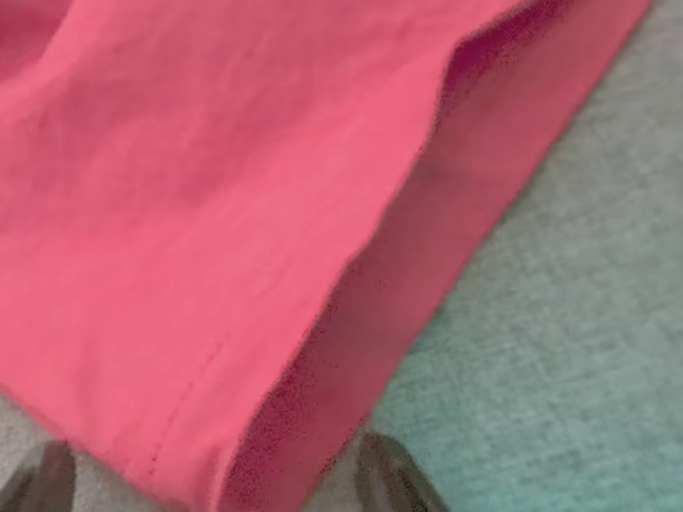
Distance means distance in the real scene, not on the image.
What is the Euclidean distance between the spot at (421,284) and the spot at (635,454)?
Approx. 3.8 centimeters.
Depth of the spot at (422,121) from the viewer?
Approx. 12.0 centimeters.
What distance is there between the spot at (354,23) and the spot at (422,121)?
Approx. 3.3 centimeters.
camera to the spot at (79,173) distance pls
Approx. 13.1 centimeters.
